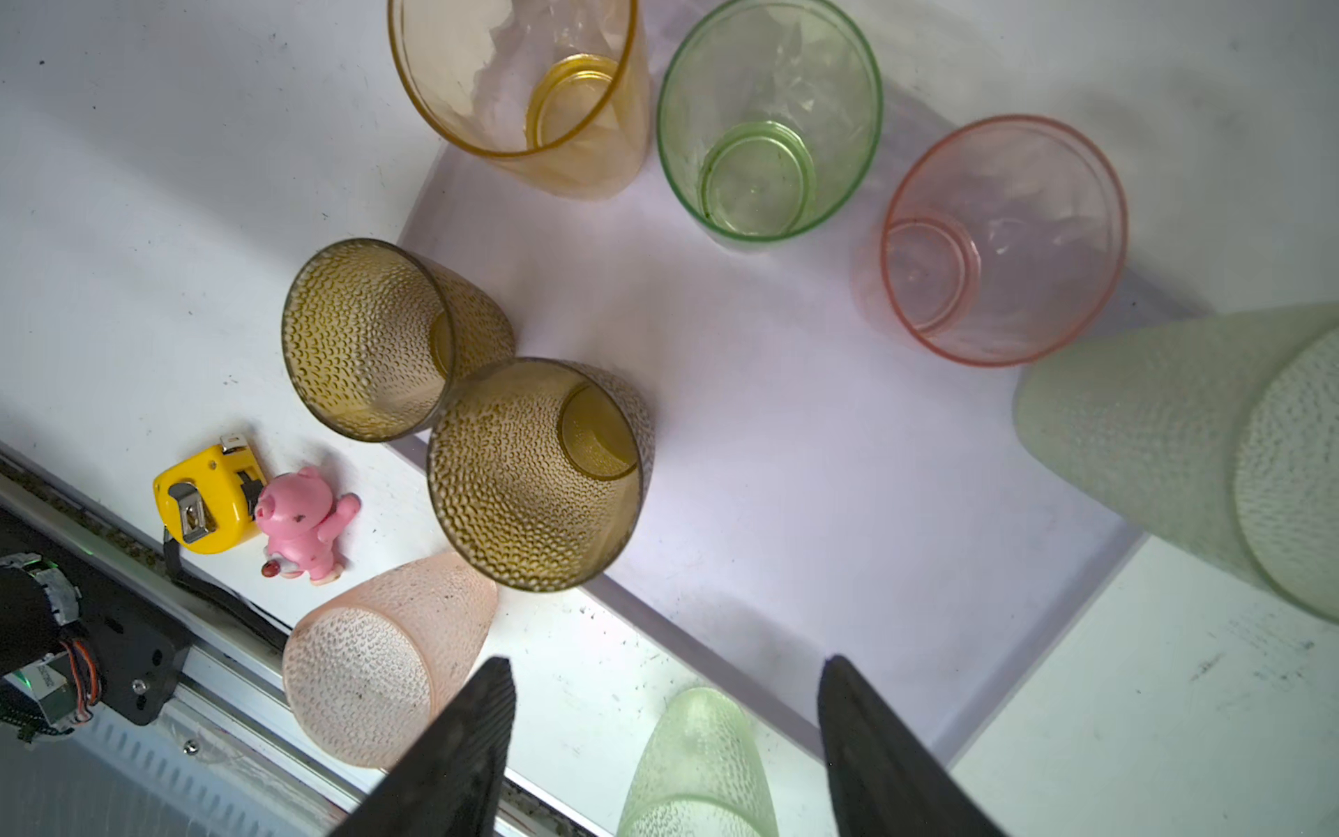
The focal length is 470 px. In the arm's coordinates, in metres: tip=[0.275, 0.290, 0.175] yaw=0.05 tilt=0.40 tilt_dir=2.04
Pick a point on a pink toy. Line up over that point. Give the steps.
Pink toy: at (300, 515)
Spot straight below the gripper: (713, 481)
Offset right in the picture ≈ -0.223 m
Offset up in the picture ≈ -0.020 m
Picture right, in the arm's axes = (cos(yaw), sin(yaw)) = (cos(0.05), sin(0.05)) = (0.999, 0.050)
Picture up, in the arm's axes = (-sin(yaw), cos(yaw)) = (-0.050, 0.999)
Move = offset right · picture right + offset up · picture up = -0.223 · (0.999, 0.050) + (-0.020) · (-0.050, 0.999) = (-0.222, -0.031) m
New position = tip + move = (0.275, 0.290) + (-0.222, -0.031) = (0.053, 0.259) m
Distance to move = √((-0.222)² + (-0.031)²) = 0.224 m
Lined up before the move (within 0.02 m)? 0.224 ≥ 0.02, so no
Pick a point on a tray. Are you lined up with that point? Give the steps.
Tray: at (858, 521)
Spot straight below the gripper: (713, 481)
Offset right in the picture ≈ 0.074 m
Offset up in the picture ≈ -0.018 m
Picture right, in the arm's axes = (cos(yaw), sin(yaw)) = (cos(0.05), sin(0.05)) = (0.999, 0.050)
Picture up, in the arm's axes = (-sin(yaw), cos(yaw)) = (-0.050, 0.999)
Move = offset right · picture right + offset up · picture up = 0.074 · (0.999, 0.050) + (-0.018) · (-0.050, 0.999) = (0.075, -0.014) m
New position = tip + move = (0.275, 0.290) + (0.075, -0.014) = (0.350, 0.276) m
Distance to move = √(0.075² + (-0.014)²) = 0.076 m
Lined up (within 0.02 m)? 0.076 ≥ 0.02, so no
